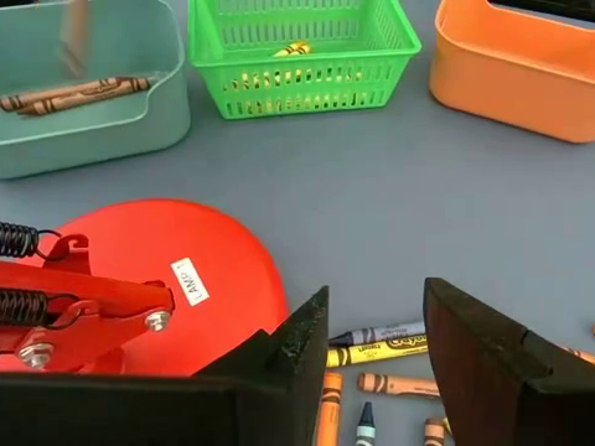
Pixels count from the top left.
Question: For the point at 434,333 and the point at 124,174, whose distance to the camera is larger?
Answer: The point at 124,174

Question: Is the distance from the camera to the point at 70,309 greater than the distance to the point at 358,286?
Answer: No

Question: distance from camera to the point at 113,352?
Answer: 6.8 inches

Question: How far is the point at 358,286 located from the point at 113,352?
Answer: 4.9 inches

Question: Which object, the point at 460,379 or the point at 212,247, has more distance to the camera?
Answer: The point at 212,247

